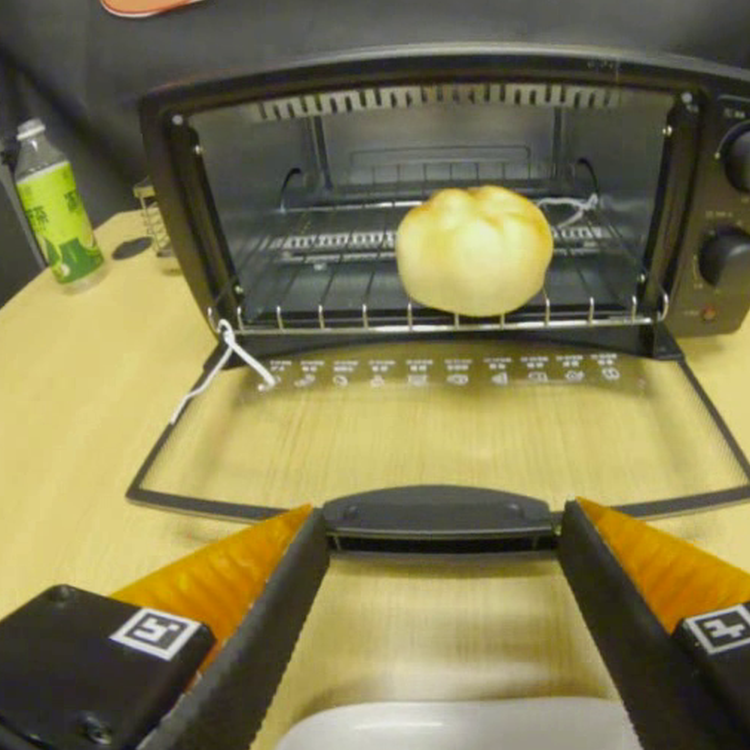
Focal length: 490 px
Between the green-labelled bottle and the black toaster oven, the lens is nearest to the black toaster oven.
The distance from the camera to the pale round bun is 7.7 inches.
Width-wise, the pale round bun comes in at 2.7 inches.
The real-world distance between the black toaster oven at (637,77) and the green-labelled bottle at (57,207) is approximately 18.9 inches.
